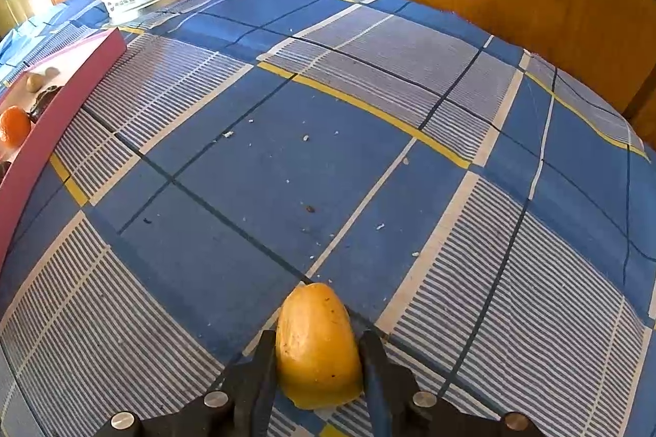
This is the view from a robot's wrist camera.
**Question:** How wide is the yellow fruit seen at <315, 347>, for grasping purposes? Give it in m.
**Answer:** 0.03 m

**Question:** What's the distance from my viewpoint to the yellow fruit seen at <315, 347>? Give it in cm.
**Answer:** 10 cm

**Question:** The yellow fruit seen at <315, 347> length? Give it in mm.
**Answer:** 44 mm

